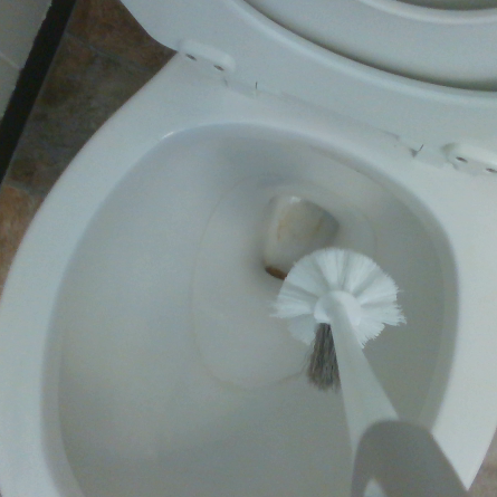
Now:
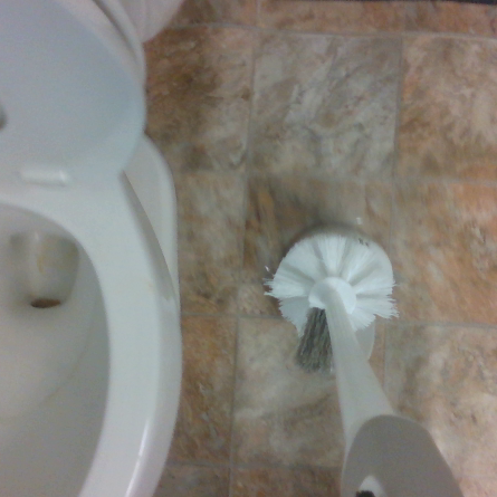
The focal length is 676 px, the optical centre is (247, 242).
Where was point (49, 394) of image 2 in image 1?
[282, 374]
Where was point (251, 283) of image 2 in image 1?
hidden
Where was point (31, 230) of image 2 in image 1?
[291, 194]
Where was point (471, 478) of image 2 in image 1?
out of view
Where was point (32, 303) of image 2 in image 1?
[266, 269]
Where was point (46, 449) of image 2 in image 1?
[279, 433]
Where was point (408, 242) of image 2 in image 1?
out of view
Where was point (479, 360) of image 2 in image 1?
out of view
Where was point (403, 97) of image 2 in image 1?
out of view
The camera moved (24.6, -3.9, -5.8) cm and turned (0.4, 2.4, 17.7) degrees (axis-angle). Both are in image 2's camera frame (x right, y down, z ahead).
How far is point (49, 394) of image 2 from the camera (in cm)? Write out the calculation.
Match in image 1: (282, 374)
Lens distortion: small
Corrected for the turn = (282, 374) rotated by (-0.4, -2.4, -17.7) degrees = (293, 366)
Disparity in x = 293 − 49 = 244 px
Pixels from centre = 293 − 247 = 46 px
Depth = (focal length × move right − pixels from centre × move ahead) ÷ disparity = (676 × 24.6 − 46 × (-5.8)) ÷ 244 = (16629.6 − (-266.8)) ÷ 244 = 16896.4 ÷ 244 = 69.2 cm
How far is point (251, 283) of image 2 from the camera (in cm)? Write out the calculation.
Match in image 1: hidden, so can't triangulate
Depth ≈ 89.8 cm
